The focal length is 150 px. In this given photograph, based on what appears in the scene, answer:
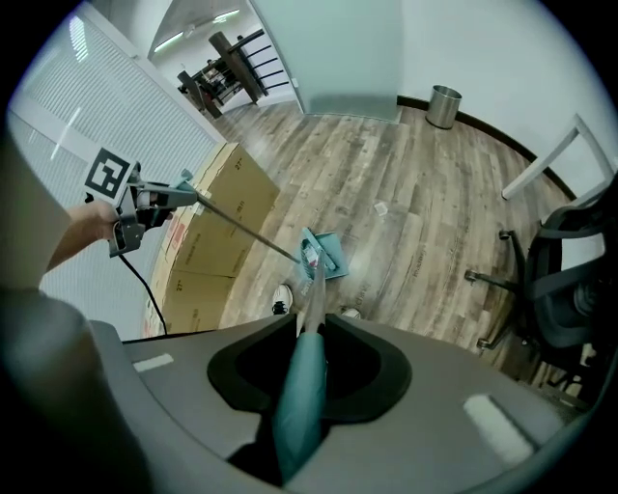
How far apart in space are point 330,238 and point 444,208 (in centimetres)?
68.6

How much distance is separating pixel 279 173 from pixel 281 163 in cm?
10.6

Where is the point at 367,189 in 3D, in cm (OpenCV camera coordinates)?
(33.3, -32.1, 81.1)

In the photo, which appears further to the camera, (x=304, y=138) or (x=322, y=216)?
(x=304, y=138)

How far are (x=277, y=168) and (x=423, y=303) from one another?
1.32m

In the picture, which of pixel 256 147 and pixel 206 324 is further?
pixel 256 147

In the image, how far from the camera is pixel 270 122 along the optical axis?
4.506 ft

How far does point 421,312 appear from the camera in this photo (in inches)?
22.39

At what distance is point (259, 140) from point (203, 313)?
1651 millimetres

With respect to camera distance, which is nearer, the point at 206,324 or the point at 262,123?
the point at 206,324

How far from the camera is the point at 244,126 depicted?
1557 millimetres

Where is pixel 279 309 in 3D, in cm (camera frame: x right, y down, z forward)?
(-16.6, 34.3, 70.5)

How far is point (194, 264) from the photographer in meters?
0.62

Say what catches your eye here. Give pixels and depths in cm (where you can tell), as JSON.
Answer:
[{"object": "dustpan", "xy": [323, 254]}, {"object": "broom handle", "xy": [301, 397]}, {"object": "scrap", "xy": [381, 207], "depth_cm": 75.8}]

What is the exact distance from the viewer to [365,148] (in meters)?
0.90

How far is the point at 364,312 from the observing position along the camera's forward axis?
65.4 centimetres

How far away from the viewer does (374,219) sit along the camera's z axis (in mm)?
756

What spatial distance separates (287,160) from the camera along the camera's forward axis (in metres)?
1.08
